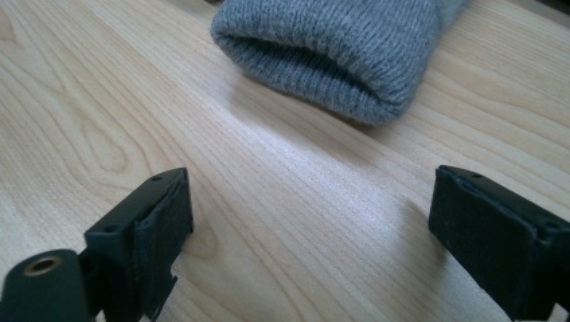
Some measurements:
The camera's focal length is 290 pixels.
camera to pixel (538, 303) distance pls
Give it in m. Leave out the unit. 0.058
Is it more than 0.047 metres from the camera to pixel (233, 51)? yes
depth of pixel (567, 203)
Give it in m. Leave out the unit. 0.104
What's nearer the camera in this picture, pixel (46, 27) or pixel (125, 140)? pixel (125, 140)
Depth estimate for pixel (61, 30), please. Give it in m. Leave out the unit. 0.149
